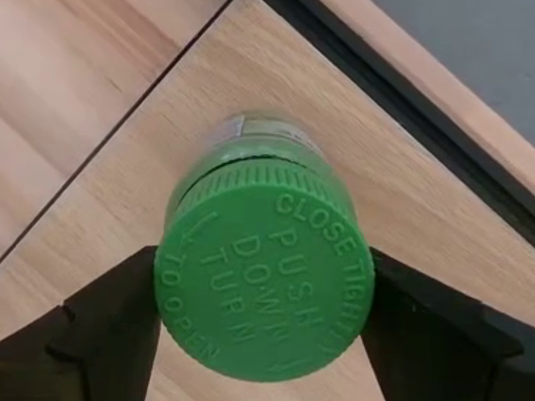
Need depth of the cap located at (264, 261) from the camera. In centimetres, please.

Somewhere near 9.3 centimetres.

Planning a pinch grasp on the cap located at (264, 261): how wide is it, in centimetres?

About 4.3 centimetres.

